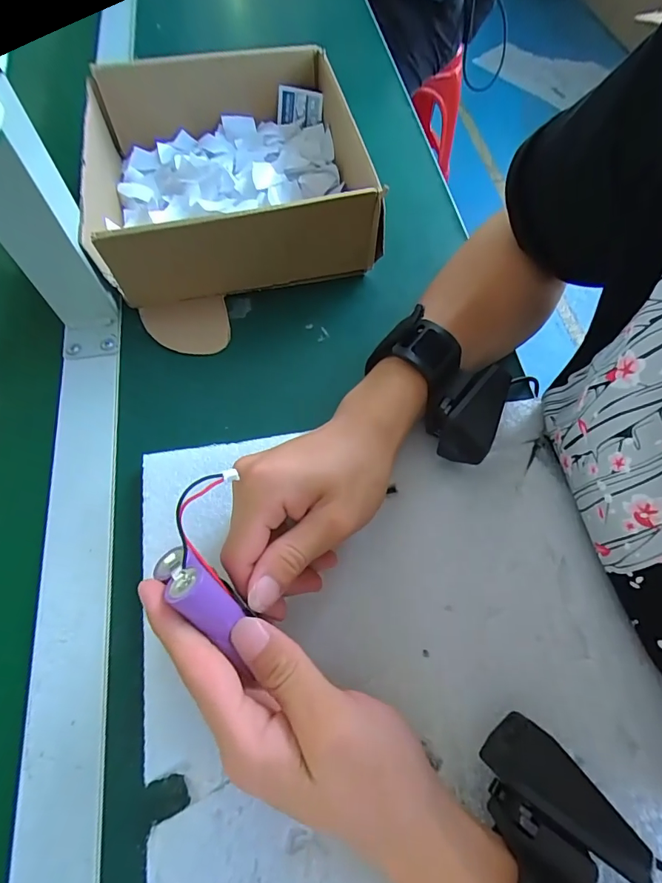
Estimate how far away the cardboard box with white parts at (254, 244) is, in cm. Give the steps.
Edges: (215, 53), (215, 354)
Actual size ≈ 25.2 cm
Size in pixels = 354 - 53 = 301 px
Focal length ≈ 450 px
Depth = focal length · actual size / size in pixels = 450 · 25.2 / 301 = 37.7 cm
